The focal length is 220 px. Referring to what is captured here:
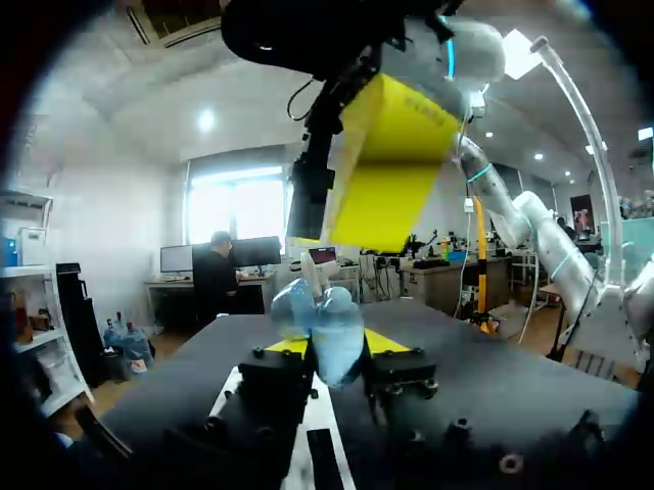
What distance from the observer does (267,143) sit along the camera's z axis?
265.8cm

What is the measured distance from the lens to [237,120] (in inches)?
80.29

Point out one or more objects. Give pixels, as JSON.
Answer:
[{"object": "case", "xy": [325, 324]}]

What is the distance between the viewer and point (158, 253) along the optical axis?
88.20 inches

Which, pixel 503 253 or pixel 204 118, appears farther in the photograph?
pixel 204 118

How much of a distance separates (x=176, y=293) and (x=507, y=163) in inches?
243.70

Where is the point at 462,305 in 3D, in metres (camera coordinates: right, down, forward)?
(1.036, 0.463, 1.514)

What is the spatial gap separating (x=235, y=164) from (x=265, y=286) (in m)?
1.86

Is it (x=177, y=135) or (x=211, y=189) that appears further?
(x=211, y=189)

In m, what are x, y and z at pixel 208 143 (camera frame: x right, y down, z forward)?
(-1.744, -1.454, 2.300)

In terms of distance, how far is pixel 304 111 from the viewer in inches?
83.88

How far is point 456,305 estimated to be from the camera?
4.861 ft

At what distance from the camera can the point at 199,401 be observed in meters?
0.20

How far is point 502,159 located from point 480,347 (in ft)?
14.61

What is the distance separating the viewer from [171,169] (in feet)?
8.22

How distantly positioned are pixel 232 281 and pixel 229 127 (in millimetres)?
1924

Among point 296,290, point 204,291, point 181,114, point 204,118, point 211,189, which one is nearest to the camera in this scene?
point 296,290

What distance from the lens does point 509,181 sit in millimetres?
3117
